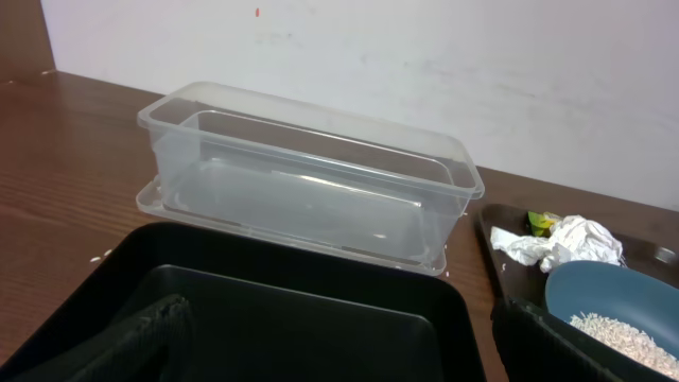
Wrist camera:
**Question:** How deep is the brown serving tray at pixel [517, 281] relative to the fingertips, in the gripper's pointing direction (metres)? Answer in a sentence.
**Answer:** The fingertips would draw level with the brown serving tray at pixel [517, 281] after a forward move of 0.219 metres.

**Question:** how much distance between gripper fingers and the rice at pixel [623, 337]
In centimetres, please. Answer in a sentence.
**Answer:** The gap between the jaw tips and the rice at pixel [623, 337] is about 36.4 centimetres.

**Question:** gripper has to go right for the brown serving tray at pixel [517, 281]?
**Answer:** Yes

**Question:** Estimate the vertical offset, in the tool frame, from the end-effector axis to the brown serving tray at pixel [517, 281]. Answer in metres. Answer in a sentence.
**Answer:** For the arm to point straight at the brown serving tray at pixel [517, 281], its up/down shift in the gripper's frame is 0.177 metres down.

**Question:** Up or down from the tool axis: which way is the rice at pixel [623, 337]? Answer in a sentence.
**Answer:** In gripper coordinates, pointing straight at the rice at pixel [623, 337] requires the gripper to move down.

